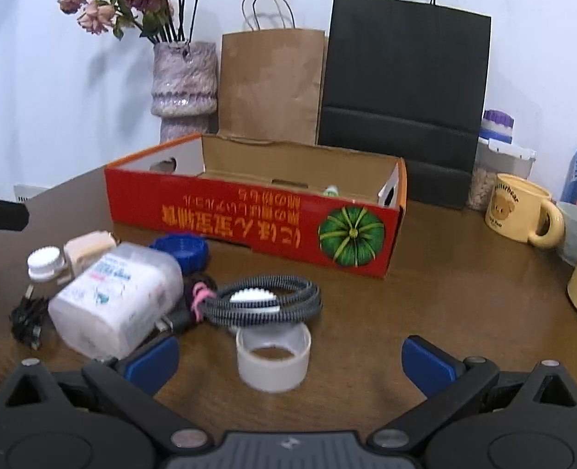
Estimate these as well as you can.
Q: I want to know how far the red cardboard box at pixel (x=263, y=219) is from the camera. Report lengths in centimeters. Just the number.
A: 31.7
Q: Which is nearer to the camera, would you say: pixel (x=186, y=9) or the black paper bag at pixel (x=404, y=94)?
A: black paper bag at pixel (x=404, y=94)
Q: Out of pixel (x=536, y=14) and the white plastic bottle at pixel (x=118, y=300), which one is the farther away?
A: pixel (x=536, y=14)
Q: Which is farther out, the yellow mug at pixel (x=519, y=212) or pixel (x=128, y=420)?
A: yellow mug at pixel (x=519, y=212)
Q: what is distance between the black paper bag at pixel (x=404, y=94) and the red cardboard box at pixel (x=263, y=219)
Report lengths in centimeters. Just the number.
A: 32.5
Q: Seen from the camera, which is farther off, pixel (x=97, y=158) or pixel (x=352, y=355)?
A: pixel (x=97, y=158)
Q: How far into the scene is pixel (x=401, y=263), counting from the camera (centimeters)? Just the number.
A: 33.6
Q: Give me the direct distance from pixel (x=536, y=14) to the white plastic bottle at pixel (x=118, y=300). Report lengths in centimeters. Just the number.
A: 76.5
